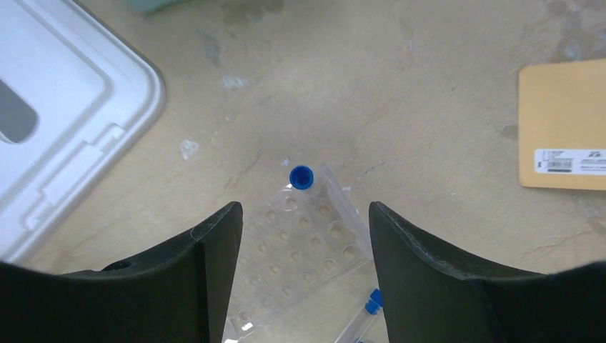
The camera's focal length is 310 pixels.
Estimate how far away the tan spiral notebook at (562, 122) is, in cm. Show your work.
Real size ~ 10.4 cm
Opposite edges: (562, 63), (562, 188)
Size in the image = 188 - 63 = 125 px
Distance from the camera = focal length * real size / size in the image = 310 * 10.4 / 125 = 25.8 cm
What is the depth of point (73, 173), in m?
0.253
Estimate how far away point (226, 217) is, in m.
0.121
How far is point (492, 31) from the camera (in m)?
0.271
